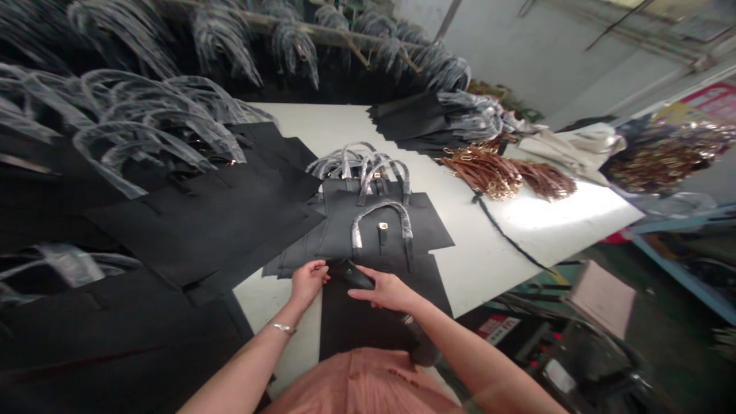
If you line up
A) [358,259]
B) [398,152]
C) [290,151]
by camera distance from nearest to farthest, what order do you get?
[358,259] → [290,151] → [398,152]

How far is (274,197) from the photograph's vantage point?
0.528 m

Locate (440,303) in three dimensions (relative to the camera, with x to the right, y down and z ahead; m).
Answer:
(0.187, 0.332, 0.480)

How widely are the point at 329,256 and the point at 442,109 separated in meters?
0.878

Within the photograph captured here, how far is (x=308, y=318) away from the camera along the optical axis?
15.85 inches

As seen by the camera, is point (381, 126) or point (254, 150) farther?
point (381, 126)

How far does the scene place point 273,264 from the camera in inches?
17.79

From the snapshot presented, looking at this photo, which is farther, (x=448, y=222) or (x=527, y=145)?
(x=527, y=145)

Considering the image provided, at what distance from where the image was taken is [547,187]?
0.871 metres

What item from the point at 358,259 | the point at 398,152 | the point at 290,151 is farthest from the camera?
the point at 398,152

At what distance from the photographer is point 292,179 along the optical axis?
57.9 cm

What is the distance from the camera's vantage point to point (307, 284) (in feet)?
1.227

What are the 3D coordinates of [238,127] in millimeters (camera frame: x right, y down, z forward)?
(-420, -349, 578)

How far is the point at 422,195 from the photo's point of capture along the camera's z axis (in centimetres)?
68.8

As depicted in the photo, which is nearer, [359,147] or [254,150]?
[254,150]

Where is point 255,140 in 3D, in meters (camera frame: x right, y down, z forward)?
(-0.372, -0.299, 0.586)

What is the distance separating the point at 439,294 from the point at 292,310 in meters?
0.376

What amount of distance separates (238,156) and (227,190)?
0.464 feet

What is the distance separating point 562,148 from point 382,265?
136.3 cm

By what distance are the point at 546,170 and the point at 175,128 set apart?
154.6cm

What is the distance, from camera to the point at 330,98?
1162 mm

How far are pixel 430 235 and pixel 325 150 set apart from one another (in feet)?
1.901

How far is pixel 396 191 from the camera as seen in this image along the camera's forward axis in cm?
67.2
